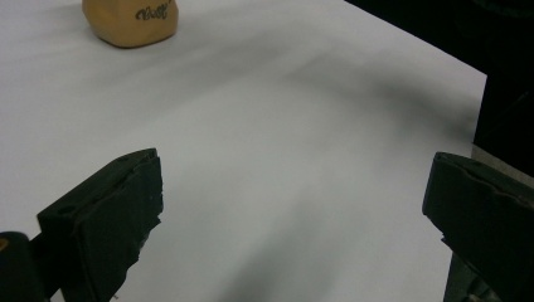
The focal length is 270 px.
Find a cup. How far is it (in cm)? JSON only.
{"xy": [131, 20], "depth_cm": 23.5}
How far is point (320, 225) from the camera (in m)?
0.183
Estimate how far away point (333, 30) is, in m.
0.386
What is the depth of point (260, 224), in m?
0.174
